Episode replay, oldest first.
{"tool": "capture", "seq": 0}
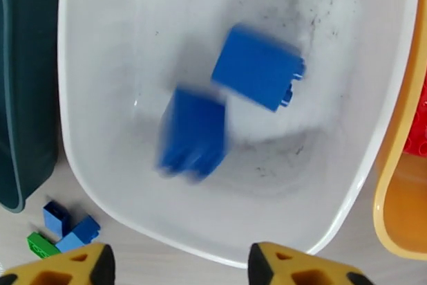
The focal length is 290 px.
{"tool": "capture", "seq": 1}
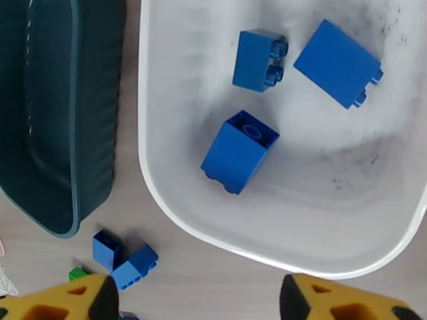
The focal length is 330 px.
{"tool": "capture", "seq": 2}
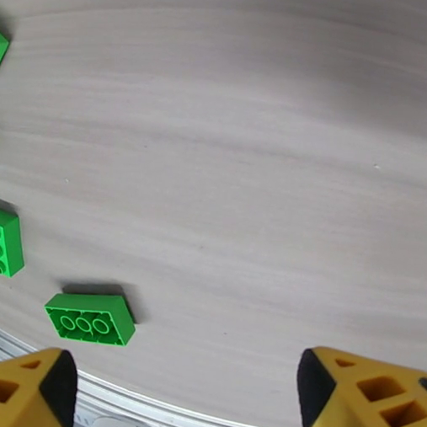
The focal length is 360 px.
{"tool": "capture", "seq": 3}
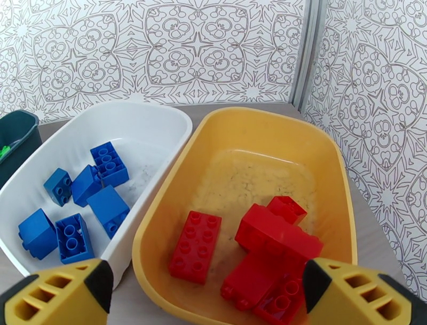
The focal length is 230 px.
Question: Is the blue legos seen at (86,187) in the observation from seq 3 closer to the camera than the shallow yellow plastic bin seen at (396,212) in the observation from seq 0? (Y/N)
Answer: N

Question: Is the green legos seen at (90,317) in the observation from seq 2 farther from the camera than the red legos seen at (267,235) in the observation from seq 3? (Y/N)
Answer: Y

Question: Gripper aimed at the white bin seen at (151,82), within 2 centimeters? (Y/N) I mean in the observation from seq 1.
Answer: N

